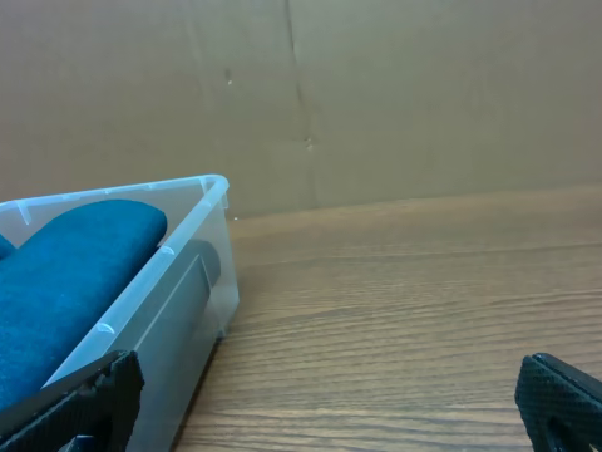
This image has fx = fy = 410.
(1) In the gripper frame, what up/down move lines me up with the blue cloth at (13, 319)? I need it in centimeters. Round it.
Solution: down 8 cm
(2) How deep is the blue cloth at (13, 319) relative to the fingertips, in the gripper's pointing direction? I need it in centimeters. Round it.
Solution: 12 cm
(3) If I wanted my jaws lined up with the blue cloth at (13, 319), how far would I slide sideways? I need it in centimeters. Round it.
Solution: left 18 cm
